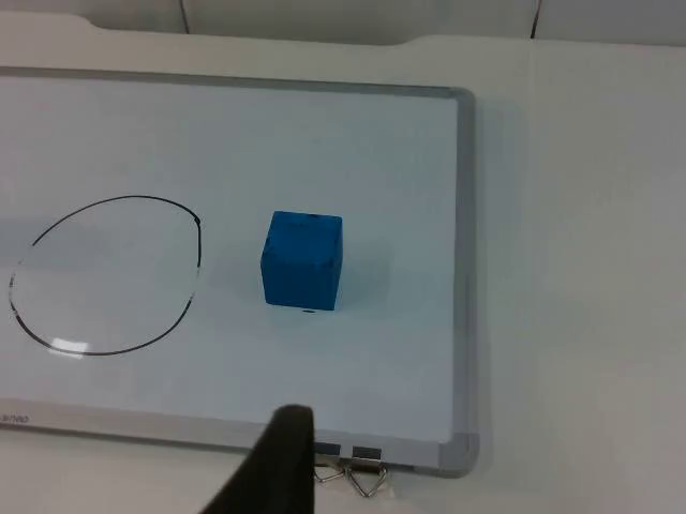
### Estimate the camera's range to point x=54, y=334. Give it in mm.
about 474 millimetres

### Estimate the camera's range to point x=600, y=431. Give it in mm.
about 421 millimetres

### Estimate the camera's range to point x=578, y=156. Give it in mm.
about 592 millimetres

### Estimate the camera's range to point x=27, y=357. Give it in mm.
about 463 millimetres

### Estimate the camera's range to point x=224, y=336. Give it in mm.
about 468 millimetres

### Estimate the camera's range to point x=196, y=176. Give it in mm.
about 580 millimetres

